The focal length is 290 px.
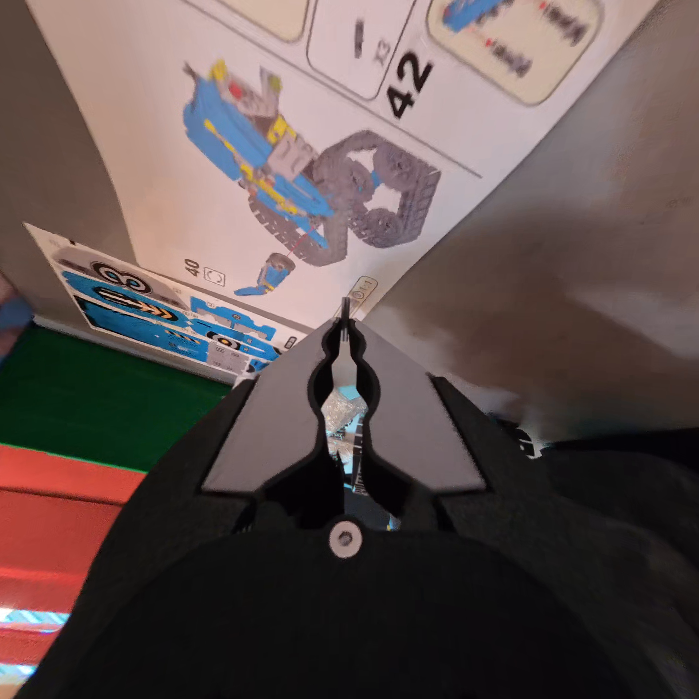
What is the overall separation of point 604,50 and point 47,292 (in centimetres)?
32.2

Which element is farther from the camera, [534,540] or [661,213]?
[661,213]

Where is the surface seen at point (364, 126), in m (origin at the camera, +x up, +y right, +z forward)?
(0.060, 0.004, 0.079)

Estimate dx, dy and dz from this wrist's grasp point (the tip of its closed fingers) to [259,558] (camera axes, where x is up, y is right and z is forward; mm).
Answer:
(-49, -15, -104)

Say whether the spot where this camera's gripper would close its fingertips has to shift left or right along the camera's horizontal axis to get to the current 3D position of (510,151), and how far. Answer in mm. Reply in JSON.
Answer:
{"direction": "right", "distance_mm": 43}

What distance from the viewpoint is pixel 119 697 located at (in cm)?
3.6

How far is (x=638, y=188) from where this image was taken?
0.093 meters

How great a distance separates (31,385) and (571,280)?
0.399m

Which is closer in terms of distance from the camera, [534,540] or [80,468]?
[534,540]

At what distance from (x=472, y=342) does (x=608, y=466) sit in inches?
7.85

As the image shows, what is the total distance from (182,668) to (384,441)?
2.00 inches

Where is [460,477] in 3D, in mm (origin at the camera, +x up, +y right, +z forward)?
(-29, 25, 66)

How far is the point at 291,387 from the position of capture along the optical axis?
0.299 ft

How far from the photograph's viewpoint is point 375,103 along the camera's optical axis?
0.074 metres

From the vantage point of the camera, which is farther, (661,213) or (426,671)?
(661,213)

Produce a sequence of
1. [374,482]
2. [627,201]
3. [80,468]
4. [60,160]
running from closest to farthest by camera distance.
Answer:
[374,482]
[627,201]
[60,160]
[80,468]

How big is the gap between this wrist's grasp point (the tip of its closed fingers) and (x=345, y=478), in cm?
35.4

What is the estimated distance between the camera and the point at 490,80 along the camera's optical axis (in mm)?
67

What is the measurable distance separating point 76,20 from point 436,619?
148mm

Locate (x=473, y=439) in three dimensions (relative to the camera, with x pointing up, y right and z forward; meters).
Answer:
(-0.023, 0.032, 0.075)

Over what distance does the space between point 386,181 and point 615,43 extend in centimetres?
5.5

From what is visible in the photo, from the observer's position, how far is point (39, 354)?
0.879 feet

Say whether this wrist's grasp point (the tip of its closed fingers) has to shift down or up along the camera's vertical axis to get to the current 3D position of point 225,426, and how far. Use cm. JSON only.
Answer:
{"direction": "down", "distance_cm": 3.5}

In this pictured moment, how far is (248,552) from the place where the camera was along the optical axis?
0.050m

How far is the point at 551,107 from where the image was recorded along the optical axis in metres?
0.069

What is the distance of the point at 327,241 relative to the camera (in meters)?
0.125

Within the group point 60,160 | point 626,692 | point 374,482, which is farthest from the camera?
point 60,160
